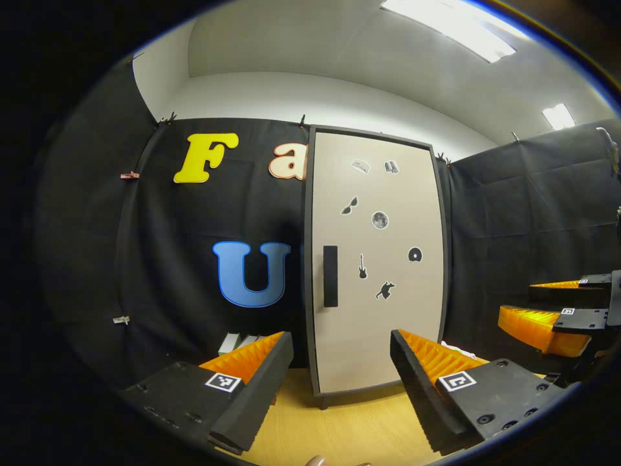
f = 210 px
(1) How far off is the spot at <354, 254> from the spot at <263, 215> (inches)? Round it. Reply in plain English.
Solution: They're about 22 in apart.
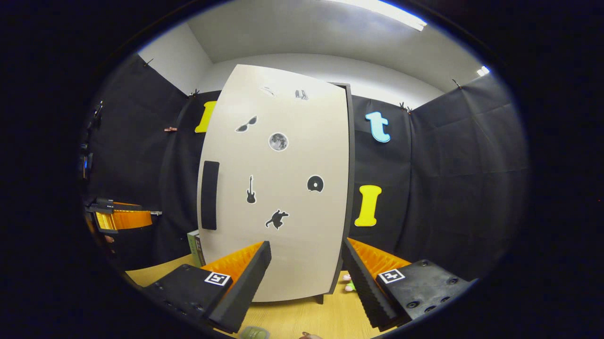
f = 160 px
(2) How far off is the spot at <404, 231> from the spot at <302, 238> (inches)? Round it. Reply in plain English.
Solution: They're about 36 in apart.
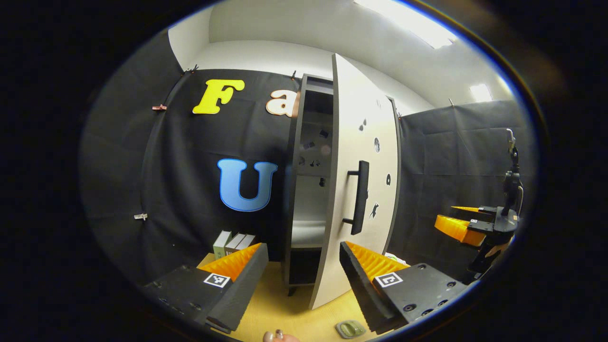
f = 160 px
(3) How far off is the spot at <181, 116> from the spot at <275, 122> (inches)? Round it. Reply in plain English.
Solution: They're about 23 in apart.
